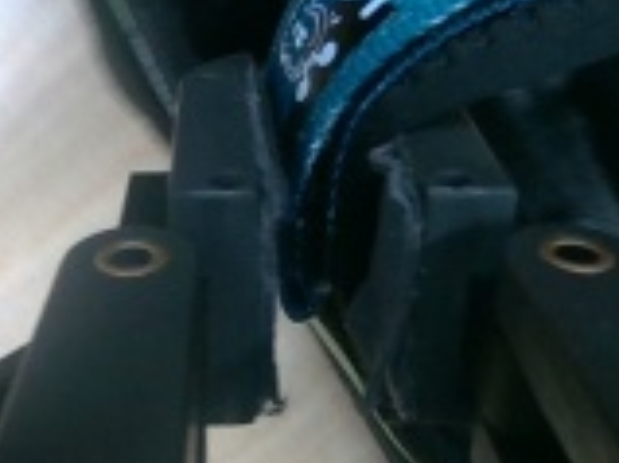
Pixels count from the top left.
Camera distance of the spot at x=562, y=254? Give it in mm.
Around 80 mm.
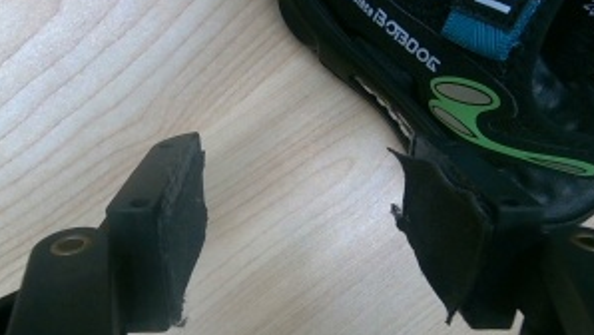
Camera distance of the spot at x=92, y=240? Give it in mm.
Around 73 mm.
